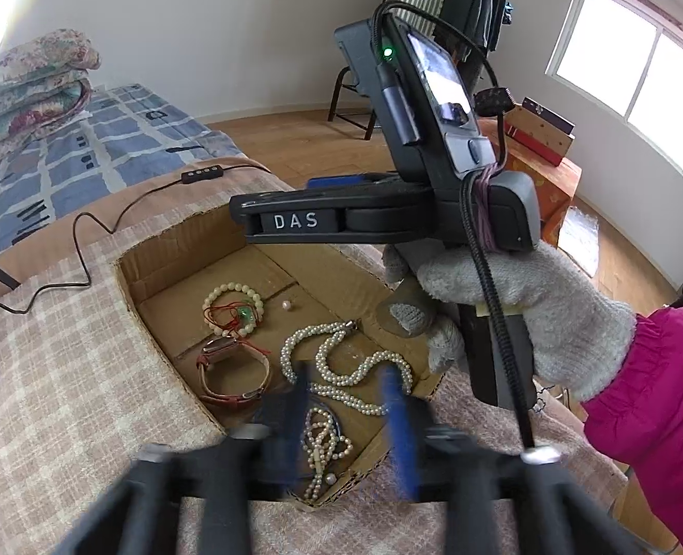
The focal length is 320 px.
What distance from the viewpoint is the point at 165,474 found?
0.205ft

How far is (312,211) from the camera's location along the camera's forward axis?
12.8 cm

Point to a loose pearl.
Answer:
(286, 304)

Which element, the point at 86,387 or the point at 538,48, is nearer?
the point at 86,387

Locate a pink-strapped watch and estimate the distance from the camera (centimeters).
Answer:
[234, 372], 24.7 centimeters

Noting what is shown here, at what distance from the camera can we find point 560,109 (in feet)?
7.039

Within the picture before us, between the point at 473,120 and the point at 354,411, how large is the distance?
0.729 feet

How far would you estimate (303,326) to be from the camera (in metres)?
0.299

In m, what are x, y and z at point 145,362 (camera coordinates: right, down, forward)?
(-0.174, 0.073, 0.236)

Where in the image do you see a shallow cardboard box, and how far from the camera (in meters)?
[158,253], 0.268 meters

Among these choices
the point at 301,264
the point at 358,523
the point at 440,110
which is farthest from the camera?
the point at 301,264

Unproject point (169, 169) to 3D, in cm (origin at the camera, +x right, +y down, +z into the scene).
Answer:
(-30.7, -19.4, 48.7)

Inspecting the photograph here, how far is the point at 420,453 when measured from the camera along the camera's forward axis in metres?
0.078

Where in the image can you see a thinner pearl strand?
(322, 445)

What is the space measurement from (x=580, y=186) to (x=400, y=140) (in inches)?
126.37

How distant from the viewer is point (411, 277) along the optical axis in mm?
160

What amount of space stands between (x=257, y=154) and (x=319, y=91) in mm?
913

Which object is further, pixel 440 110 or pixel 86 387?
pixel 86 387

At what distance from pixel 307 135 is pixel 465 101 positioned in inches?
61.64

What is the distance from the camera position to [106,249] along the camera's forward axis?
31.3 centimetres

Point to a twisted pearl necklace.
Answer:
[350, 379]

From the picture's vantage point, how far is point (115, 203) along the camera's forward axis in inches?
14.75
